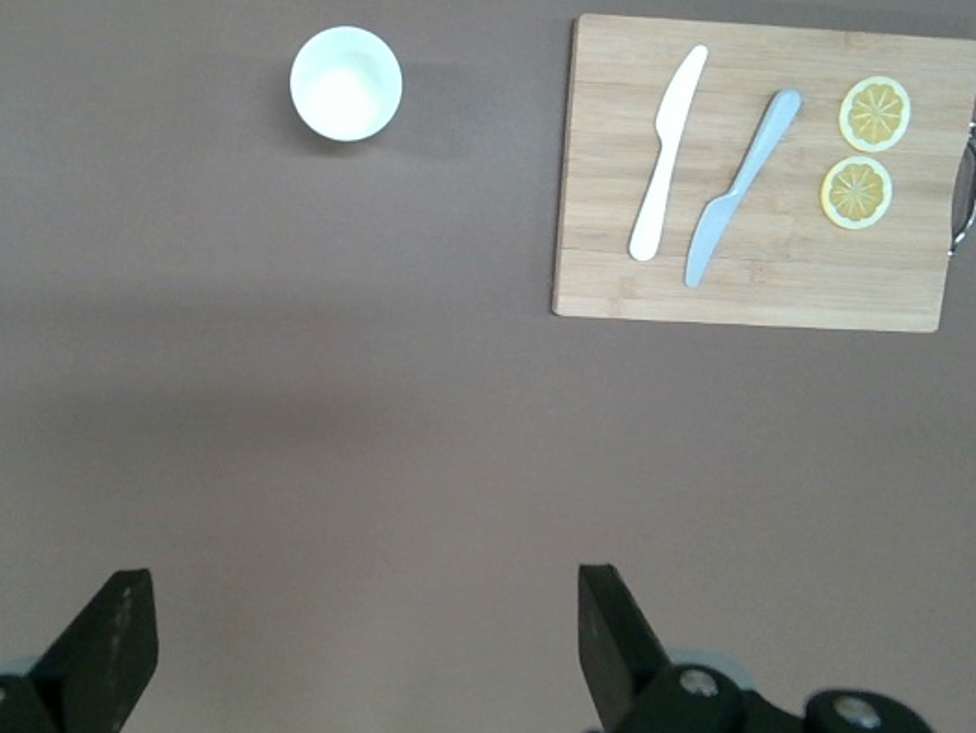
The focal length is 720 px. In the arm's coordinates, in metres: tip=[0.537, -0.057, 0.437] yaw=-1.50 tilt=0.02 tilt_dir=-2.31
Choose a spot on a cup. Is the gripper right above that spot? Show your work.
Cup: at (344, 77)
Spot straight below the gripper: (387, 319)
Offset right in the picture ≈ -0.026 m
Offset up in the picture ≈ 0.185 m
Picture right, in the arm's axes = (cos(yaw), sin(yaw)) = (cos(-1.50), sin(-1.50)) = (0.071, -0.997)
Picture up, in the arm's axes = (-sin(yaw), cos(yaw)) = (0.997, 0.071)
Move = offset right · picture right + offset up · picture up = -0.026 · (0.071, -0.997) + 0.185 · (0.997, 0.071) = (0.183, 0.039) m
New position = tip + move = (0.537, -0.057) + (0.183, 0.039) = (0.720, -0.018) m
Distance to move = √(0.183² + 0.039²) = 0.187 m
Lined up (within 0.02 m)? 0.187 ≥ 0.02, so no
